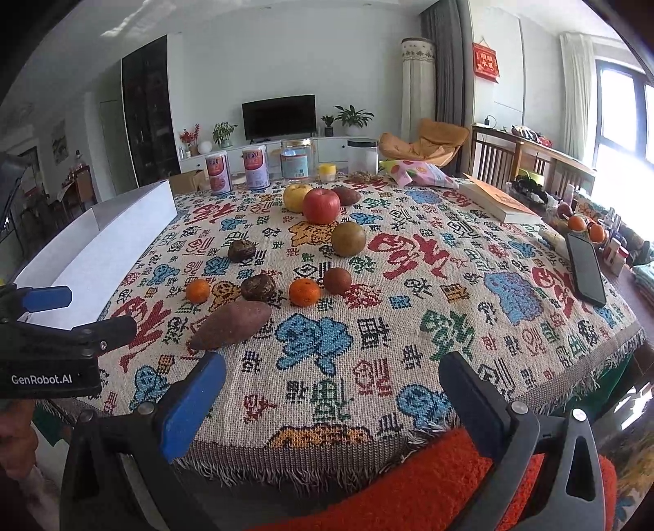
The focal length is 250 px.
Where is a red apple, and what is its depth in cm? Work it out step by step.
Location: (321, 205)
Endpoints: (303, 206), (340, 206)
Apparent span = 340 − 303 = 37 px
Real span ≈ 6.4 cm
Distance = focal length × real span ÷ apparent span = 250 × 6.4 ÷ 37 = 43.2 cm
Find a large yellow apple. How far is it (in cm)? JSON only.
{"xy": [294, 192], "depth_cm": 45.7}
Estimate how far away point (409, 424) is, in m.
0.16
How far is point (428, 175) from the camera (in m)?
0.59
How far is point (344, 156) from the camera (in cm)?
265.8
